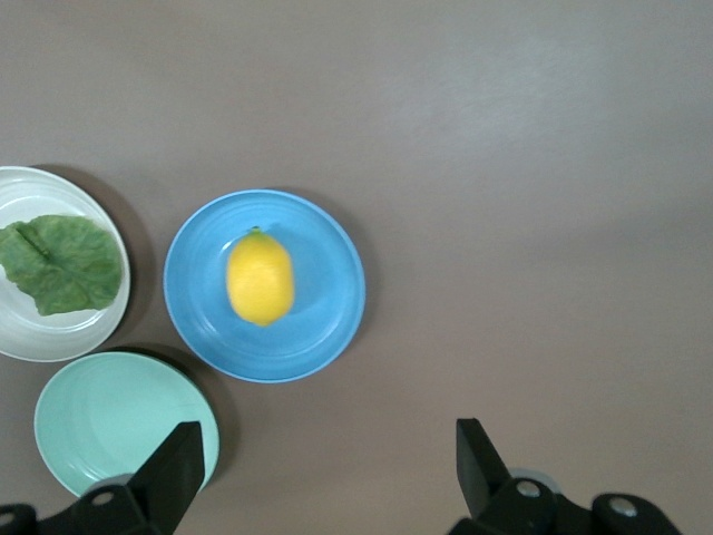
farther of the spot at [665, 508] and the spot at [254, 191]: the spot at [665, 508]
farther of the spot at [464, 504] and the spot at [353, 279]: the spot at [464, 504]
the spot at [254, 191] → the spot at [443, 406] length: 306 mm
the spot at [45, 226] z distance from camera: 423 mm
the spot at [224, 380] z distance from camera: 477 mm
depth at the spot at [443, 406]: 479 mm
